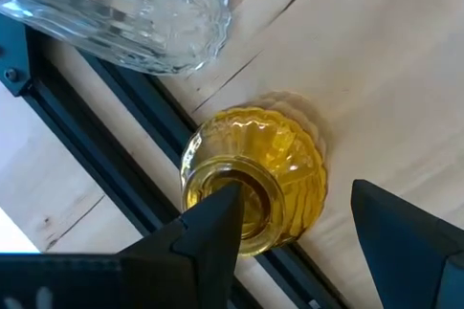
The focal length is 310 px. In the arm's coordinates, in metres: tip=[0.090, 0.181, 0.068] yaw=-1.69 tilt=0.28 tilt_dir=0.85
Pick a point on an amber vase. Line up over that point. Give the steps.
Amber vase: pixel (253, 180)
Going straight down, the gripper lands at: (324, 145)
Gap right in the image ≈ -0.018 m
Gap up in the image ≈ 0.005 m (measured in the arm's xy plane; from this camera angle, the point appears below the landing spot)
Image right, in the arm's axes = (cos(yaw), sin(yaw)) = (cos(-1.69), sin(-1.69)) = (-0.119, -0.993)
Image up, in the arm's axes = (-sin(yaw), cos(yaw)) = (0.993, -0.119)
Move = gap right × image right + gap up × image up = -0.018 × (-0.119, -0.993) + 0.005 × (0.993, -0.119) = (0.007, 0.017) m
New position = tip + move = (0.090, 0.181) + (0.007, 0.017) = (0.097, 0.198) m
Distance to move = √(0.007² + 0.017²) = 0.018 m
Lined up before moving (within 0.02 m)? 0.018 < 0.02, so yes
